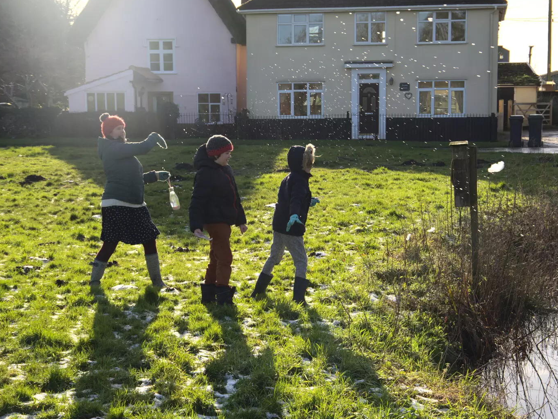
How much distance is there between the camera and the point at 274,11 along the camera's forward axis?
30.6m

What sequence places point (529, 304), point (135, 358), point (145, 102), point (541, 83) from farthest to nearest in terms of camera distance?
point (541, 83), point (145, 102), point (529, 304), point (135, 358)

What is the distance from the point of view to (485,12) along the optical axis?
29626 millimetres

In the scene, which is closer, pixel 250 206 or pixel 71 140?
pixel 250 206

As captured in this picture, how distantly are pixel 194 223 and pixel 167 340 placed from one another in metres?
1.23

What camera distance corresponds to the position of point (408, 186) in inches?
582

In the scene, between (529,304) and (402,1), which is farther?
(402,1)

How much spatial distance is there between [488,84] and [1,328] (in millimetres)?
27736

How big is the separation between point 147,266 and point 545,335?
4.43 m

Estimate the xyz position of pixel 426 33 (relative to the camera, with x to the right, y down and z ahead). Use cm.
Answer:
(681, -811, 3019)

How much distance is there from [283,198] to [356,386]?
7.58 ft

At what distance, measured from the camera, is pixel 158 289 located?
23.4 feet

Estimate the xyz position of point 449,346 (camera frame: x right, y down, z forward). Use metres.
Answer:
(1.67, 1.34, 6.40)

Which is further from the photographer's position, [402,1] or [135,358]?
[402,1]

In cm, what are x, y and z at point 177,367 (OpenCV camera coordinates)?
(-78, 121, 505)

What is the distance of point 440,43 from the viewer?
2995cm

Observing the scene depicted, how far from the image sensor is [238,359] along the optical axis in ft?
17.1

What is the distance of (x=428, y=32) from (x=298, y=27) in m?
6.08

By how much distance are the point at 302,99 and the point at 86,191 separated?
61.0 ft

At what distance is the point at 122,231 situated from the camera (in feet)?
23.3

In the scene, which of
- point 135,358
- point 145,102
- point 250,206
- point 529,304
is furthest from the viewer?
point 145,102

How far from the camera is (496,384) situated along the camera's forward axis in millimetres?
5889

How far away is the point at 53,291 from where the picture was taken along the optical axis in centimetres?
704
